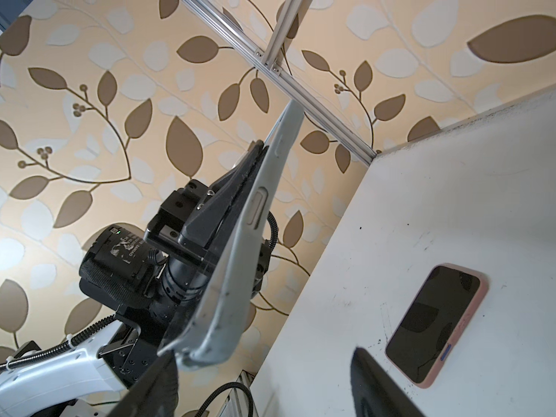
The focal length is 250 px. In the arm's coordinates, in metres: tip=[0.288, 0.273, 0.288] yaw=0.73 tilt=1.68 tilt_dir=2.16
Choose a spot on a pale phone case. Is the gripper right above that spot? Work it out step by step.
Pale phone case: at (476, 274)
Where the gripper would land: (261, 363)
Error right in the picture ≈ 0.105 m
Error up in the picture ≈ 0.219 m
Picture right, in the arm's axes = (cos(yaw), sin(yaw)) = (cos(0.73), sin(0.73)) = (0.745, 0.667)
Picture up, in the arm's axes = (-sin(yaw), cos(yaw)) = (-0.667, 0.745)
Move = error right * picture right + error up * picture up = 0.105 * (0.745, 0.667) + 0.219 * (-0.667, 0.745) = (-0.068, 0.233) m
Goal = tip + move = (0.288, 0.273) + (-0.068, 0.233) = (0.220, 0.506) m
Distance to move = sqrt((-0.068)^2 + 0.233^2) = 0.243 m
Lined up (within 0.02 m)? 0.243 >= 0.02, so no
